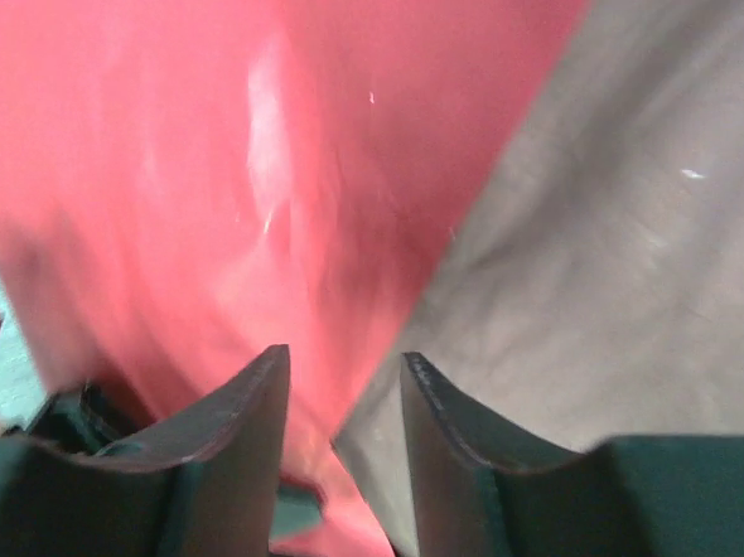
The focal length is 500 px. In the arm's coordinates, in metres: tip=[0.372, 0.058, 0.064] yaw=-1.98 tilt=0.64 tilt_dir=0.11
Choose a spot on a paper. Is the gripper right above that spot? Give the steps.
Paper: at (199, 165)
Where the gripper would land: (386, 311)
Offset right in the picture ≈ -0.077 m
Offset up in the picture ≈ 0.053 m
Picture right, in the arm's axes = (cos(yaw), sin(yaw)) = (cos(-1.98), sin(-1.98)) = (-0.398, -0.917)
Picture up, in the arm's axes = (-sin(yaw), cos(yaw)) = (0.917, -0.398)
Move = offset right × picture right + offset up × picture up = -0.077 × (-0.398, -0.917) + 0.053 × (0.917, -0.398) = (0.079, 0.050) m
New position = tip + move = (0.372, 0.058) + (0.079, 0.050) = (0.451, 0.108) m
Distance to move = √(0.079² + 0.050²) = 0.093 m
Lined up (within 0.02 m)? 0.093 ≥ 0.02, so no
